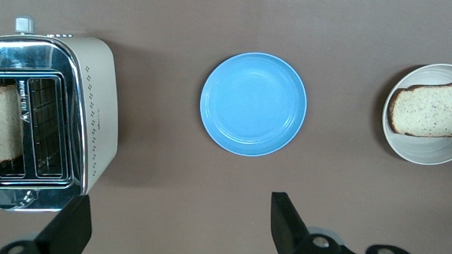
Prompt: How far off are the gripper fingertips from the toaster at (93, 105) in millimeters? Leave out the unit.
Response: 320

